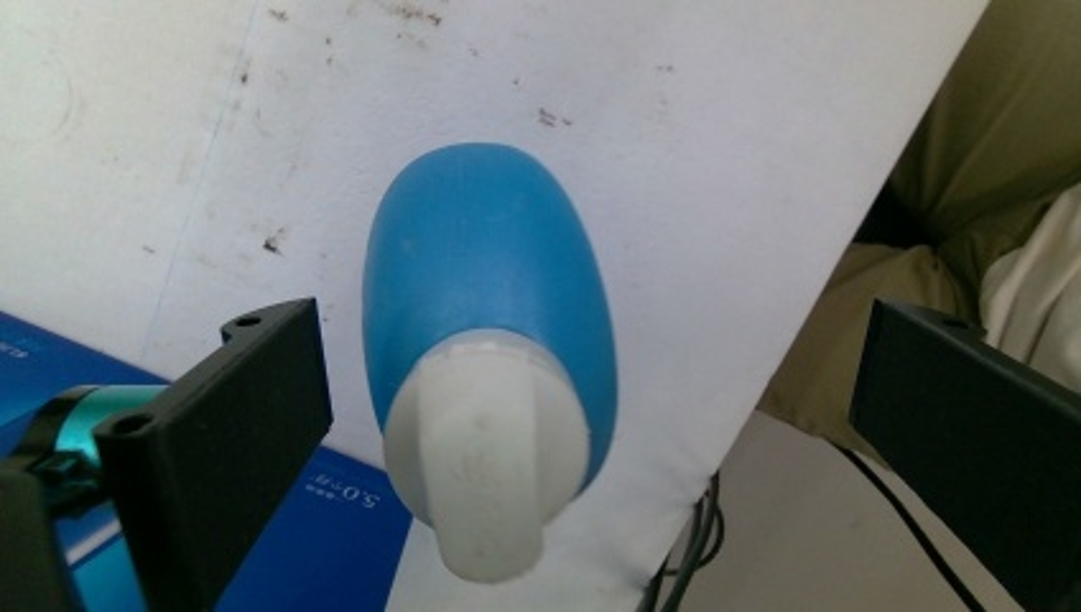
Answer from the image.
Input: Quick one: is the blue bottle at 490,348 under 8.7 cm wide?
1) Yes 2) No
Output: 1
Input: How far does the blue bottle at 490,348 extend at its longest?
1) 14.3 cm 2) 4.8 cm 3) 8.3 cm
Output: 3
